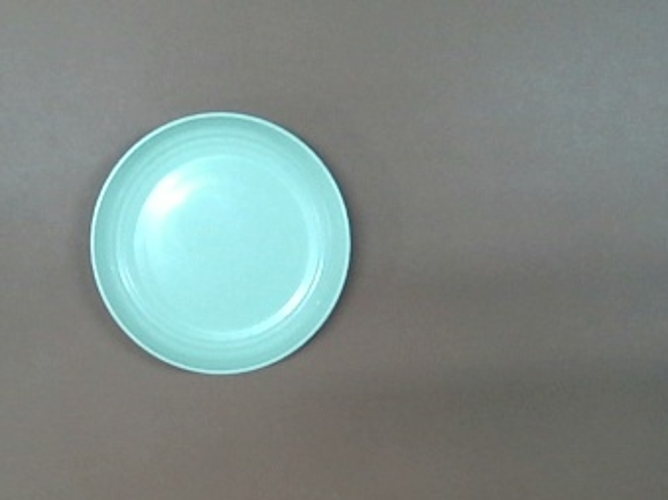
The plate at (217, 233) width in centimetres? 19.8 cm
